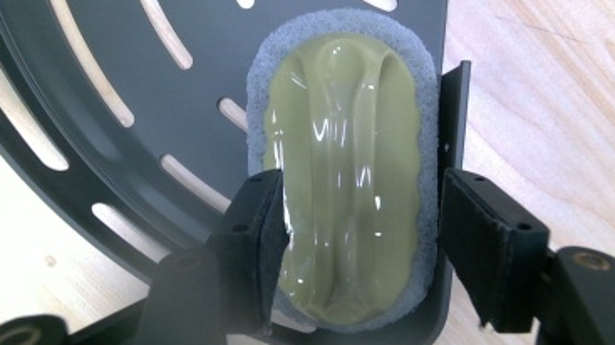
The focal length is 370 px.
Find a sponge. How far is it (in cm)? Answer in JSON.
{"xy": [346, 176], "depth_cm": 11.5}
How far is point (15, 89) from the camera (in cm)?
16.3
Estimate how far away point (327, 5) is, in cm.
16.6
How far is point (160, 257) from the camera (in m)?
0.19
